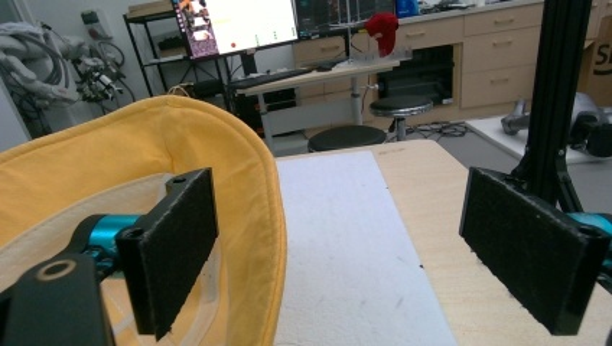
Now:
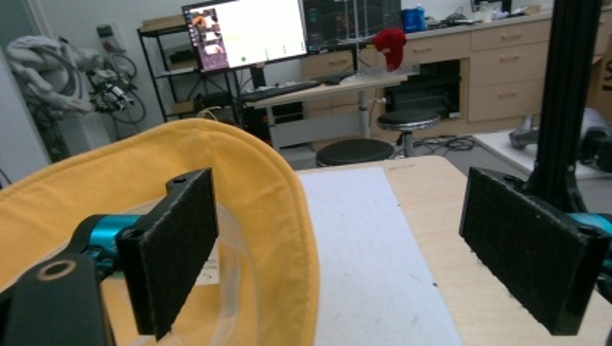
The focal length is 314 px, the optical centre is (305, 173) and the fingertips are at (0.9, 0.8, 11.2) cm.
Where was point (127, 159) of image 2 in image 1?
[97, 140]
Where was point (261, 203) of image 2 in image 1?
[234, 182]
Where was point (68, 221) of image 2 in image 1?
[34, 206]
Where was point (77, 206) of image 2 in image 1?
[43, 191]
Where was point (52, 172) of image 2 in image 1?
[15, 154]
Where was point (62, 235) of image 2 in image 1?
[29, 221]
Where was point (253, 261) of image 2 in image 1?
[225, 242]
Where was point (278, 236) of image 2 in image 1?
[249, 215]
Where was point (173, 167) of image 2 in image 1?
[145, 148]
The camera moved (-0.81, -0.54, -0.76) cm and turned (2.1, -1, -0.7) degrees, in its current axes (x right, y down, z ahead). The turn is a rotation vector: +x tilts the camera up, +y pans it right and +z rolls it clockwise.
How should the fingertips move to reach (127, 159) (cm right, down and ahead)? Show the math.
In image 1: (97, 140)
Lens distortion: small
Without the rotation = (97, 140) rotated by (-2.1, 1, 0.7) degrees = (106, 149)
Disparity in x = 106 - 127 = -21 px
Pixels from centre = 106 - 305 = -199 px
Depth = (focal length * move right - pixels from centre * move ahead) / disparity = (314 * (-0.81) - (-199) * (-0.76)) / (-21) = (-254.34 - 151.24) / (-21) = -405.58 / (-21) = 19.3 cm
Right of the camera = (x - centre x) * depth / focal length = (127 - 305) * 19.3 / 314 = -10.9 cm
Down from the camera = (y - centre y) * depth / focal length = (159 - 173) * 19.3 / 314 = -0.9 cm
Offset = (right, down, depth) - fingertips = (-10.9, -0.9, 19.3) - (0.9, 0.8, 11.2) = (-11.8, -1.7, 8.1) cm
Would closing now pinch that exact spot? no
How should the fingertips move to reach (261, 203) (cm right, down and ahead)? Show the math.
In image 1: (234, 182)
Lens distortion: small
Without the rotation = (234, 182) rotated by (-2.1, 1, 0.7) degrees = (239, 193)
Disparity in x = 239 - 261 = -22 px
Pixels from centre = 239 - 305 = -66 px
Depth = (focal length * move right - pixels from centre * move ahead) / disparity = (314 * (-0.81) - (-66) * (-0.76)) / (-22) = (-254.34 - 50.16) / (-22) = -304.5 / (-22) = 13.8 cm
Right of the camera = (x - centre x) * depth / focal length = (261 - 305) * 13.8 / 314 = -1.9 cm
Down from the camera = (y - centre y) * depth / focal length = (203 - 173) * 13.8 / 314 = 1.3 cm
Offset = (right, down, depth) - fingertips = (-1.9, 1.3, 13.8) - (0.9, 0.8, 11.2) = (-2.8, 0.5, 2.6) cm
Would closing now pinch that exact spot? no
